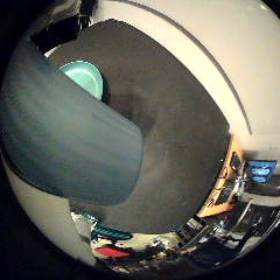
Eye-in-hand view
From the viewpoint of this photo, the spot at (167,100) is 309 mm away.
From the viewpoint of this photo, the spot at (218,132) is 355 mm away.
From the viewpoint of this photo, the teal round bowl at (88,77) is 255 mm away.
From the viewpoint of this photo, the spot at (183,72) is 318 mm away.
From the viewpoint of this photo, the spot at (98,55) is 260 mm away.
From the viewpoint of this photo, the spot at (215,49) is 163 mm away.
